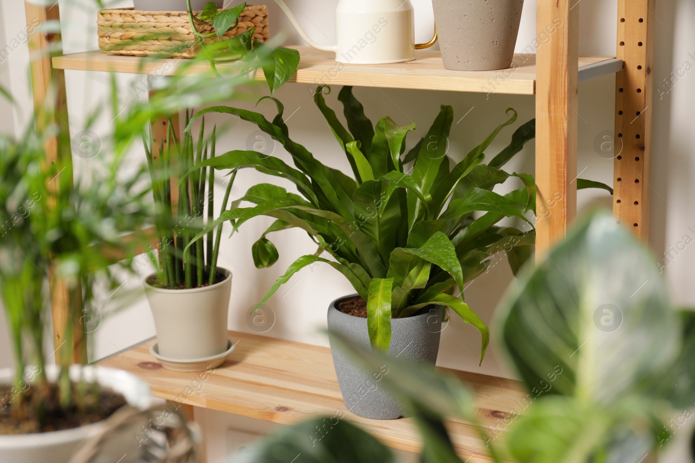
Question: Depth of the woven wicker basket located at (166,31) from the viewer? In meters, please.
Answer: 1.465

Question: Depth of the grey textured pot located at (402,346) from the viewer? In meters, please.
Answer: 1.398

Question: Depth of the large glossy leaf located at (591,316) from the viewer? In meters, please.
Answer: 0.754

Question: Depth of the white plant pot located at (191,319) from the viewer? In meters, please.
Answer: 1.610

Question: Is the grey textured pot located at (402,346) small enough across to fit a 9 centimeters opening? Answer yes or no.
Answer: no

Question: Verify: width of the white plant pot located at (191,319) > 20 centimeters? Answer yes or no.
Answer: no

